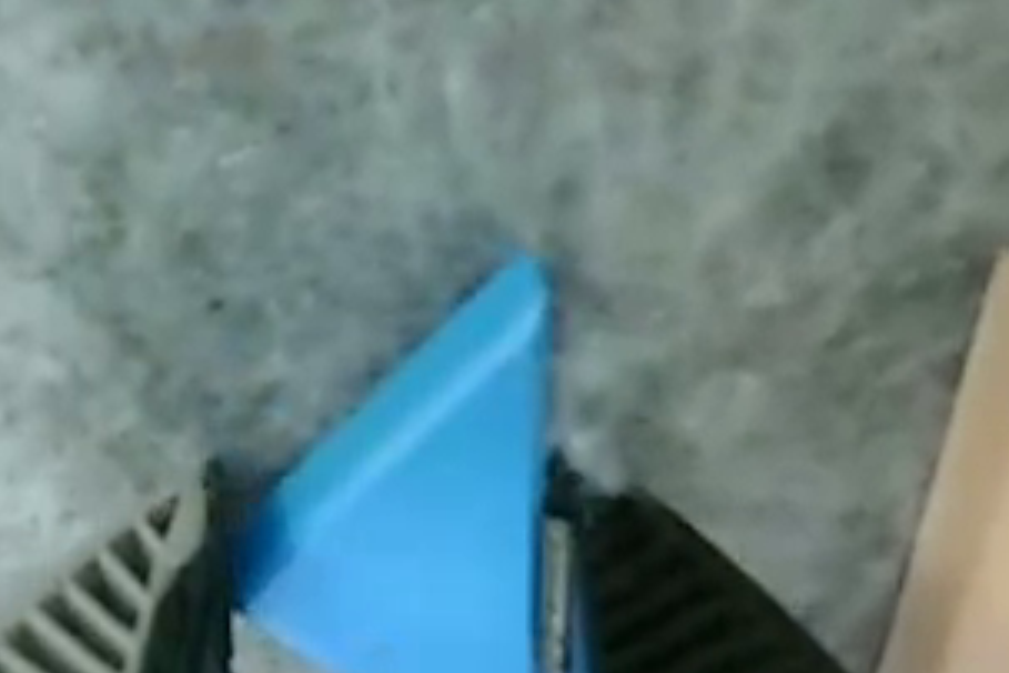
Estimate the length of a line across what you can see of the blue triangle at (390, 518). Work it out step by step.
Real span ~ 2.3 cm
Edge pixels: (249, 514), (542, 523)
Span in the image = sqrt((542 - 249)**2 + (523 - 514)**2) = 293 px
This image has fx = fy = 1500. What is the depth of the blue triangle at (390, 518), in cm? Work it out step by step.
Distance = focal length * real span / span in the image = 1500 * 2.3 / 293 = 11.8 cm
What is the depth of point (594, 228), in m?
0.105
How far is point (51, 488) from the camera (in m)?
0.117
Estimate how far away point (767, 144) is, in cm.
10.1
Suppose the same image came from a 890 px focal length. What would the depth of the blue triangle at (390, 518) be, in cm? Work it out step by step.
Distance = focal length * real span / span in the image = 890 * 2.3 / 293 = 7.0 cm
